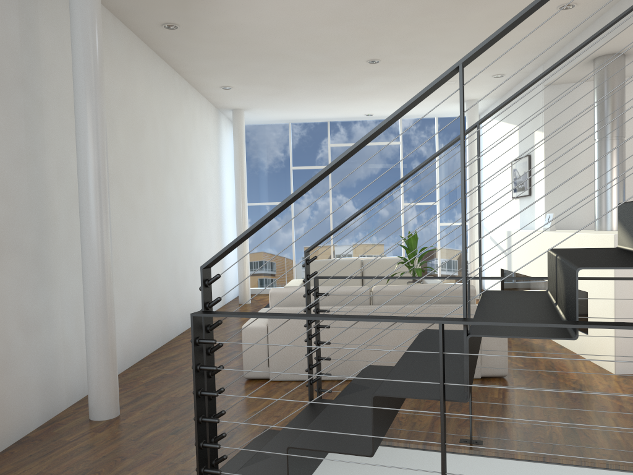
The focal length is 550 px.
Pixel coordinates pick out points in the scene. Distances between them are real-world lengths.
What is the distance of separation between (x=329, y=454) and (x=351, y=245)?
543 cm

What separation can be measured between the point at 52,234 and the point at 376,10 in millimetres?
2528

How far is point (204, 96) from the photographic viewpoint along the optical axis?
6.05 meters

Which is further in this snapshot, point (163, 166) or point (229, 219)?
point (229, 219)

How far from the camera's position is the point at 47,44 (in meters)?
2.85

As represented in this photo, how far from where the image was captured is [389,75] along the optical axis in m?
5.38

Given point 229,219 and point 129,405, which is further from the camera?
point 229,219

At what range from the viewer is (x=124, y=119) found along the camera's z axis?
383cm

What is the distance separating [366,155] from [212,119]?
2.31 meters

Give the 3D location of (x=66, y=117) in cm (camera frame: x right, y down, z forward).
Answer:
(-138, -74, 303)

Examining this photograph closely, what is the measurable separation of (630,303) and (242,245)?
14.8ft

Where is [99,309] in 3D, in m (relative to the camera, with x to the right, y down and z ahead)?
(-1.08, 0.29, 2.73)

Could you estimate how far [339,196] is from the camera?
7.76 metres

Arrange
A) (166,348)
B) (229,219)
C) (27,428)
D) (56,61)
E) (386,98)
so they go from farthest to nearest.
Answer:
1. (229,219)
2. (386,98)
3. (166,348)
4. (56,61)
5. (27,428)

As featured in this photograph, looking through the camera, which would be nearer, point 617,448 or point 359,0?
point 617,448

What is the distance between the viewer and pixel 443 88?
597 centimetres

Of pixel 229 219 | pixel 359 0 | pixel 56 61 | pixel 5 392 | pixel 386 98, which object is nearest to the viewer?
pixel 5 392

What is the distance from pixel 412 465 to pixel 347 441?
94 centimetres

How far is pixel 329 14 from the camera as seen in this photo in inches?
149

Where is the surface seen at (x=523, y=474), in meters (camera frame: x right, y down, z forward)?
(0.83, 0.89, 2.20)

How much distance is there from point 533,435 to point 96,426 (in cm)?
204

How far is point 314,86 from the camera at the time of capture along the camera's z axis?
573cm

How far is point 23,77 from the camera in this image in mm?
2635
